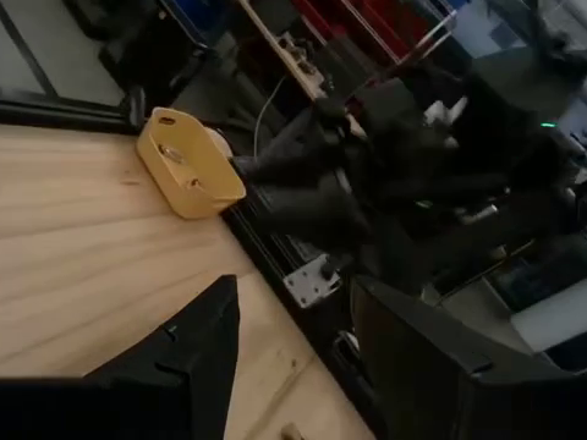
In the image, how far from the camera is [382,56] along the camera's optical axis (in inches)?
124.18

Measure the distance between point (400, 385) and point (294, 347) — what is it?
451 mm

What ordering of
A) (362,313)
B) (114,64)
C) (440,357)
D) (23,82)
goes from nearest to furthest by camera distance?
(440,357) < (362,313) < (23,82) < (114,64)

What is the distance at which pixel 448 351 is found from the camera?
6.7cm

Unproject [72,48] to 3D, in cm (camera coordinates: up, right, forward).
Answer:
(97.6, -125.1, 213.8)

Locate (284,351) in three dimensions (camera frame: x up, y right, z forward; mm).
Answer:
(-163, -12, 490)

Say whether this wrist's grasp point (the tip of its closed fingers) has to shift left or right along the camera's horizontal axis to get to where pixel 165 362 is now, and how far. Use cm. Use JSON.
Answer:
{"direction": "left", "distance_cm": 2.0}

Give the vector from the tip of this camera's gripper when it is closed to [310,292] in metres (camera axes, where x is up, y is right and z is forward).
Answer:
(-0.086, 0.022, 0.469)

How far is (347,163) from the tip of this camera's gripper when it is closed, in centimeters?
23.2

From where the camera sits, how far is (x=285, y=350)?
0.49 m

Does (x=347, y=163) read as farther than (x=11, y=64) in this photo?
No

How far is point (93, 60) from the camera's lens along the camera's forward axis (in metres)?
2.22

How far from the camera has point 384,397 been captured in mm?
88

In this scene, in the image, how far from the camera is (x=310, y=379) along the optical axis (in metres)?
0.49

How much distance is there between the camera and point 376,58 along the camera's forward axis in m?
3.17

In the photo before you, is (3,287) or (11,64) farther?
(11,64)

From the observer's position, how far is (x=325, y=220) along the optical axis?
293 millimetres

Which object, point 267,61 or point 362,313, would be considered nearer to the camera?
point 362,313

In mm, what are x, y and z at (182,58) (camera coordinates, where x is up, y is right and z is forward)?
(893, -611, 2137)

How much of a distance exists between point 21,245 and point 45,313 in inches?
2.55

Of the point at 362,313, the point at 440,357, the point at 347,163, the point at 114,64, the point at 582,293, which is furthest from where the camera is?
the point at 582,293

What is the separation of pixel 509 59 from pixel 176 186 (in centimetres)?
36.1

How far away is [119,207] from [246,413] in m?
0.26

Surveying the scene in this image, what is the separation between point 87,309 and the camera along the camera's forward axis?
320 mm

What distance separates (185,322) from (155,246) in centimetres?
38.3

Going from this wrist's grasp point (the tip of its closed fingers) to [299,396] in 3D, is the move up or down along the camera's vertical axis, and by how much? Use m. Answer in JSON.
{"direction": "down", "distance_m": 0.186}

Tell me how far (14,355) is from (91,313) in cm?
7.0
